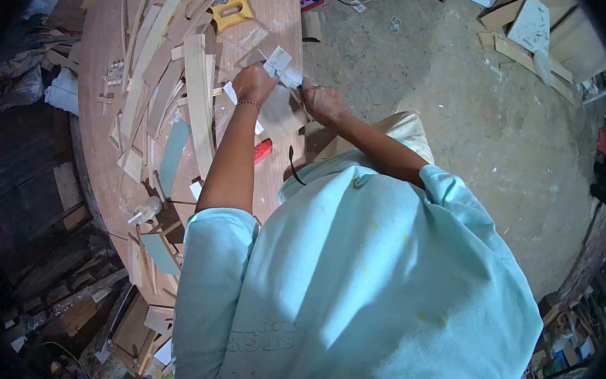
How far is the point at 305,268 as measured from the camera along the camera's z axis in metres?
0.185

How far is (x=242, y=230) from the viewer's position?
221 millimetres

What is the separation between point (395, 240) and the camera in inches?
7.44

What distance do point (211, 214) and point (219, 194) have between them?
0.105ft

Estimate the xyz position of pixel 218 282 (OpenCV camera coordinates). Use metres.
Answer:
(-0.074, 0.081, 0.167)

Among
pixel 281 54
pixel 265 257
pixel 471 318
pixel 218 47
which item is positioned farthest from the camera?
pixel 218 47

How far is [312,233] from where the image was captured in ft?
0.681

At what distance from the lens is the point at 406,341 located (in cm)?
10.8

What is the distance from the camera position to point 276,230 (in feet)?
0.736

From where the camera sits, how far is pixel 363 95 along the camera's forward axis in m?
1.089

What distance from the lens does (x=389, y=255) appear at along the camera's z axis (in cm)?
18.1

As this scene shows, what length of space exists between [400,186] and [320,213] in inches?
3.93

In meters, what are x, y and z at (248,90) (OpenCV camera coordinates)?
(-0.098, -0.176, 0.351)

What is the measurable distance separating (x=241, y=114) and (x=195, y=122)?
241mm

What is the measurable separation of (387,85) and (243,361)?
4.159 ft

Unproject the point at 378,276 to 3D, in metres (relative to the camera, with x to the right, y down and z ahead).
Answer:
(0.066, 0.075, 0.169)

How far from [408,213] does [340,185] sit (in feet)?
0.305

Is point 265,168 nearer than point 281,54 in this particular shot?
No

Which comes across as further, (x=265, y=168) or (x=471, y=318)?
(x=265, y=168)

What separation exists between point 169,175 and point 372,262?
0.680 m

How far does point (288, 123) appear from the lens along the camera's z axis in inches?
17.85

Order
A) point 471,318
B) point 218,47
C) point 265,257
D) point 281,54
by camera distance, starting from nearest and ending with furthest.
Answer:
point 471,318 → point 265,257 → point 281,54 → point 218,47
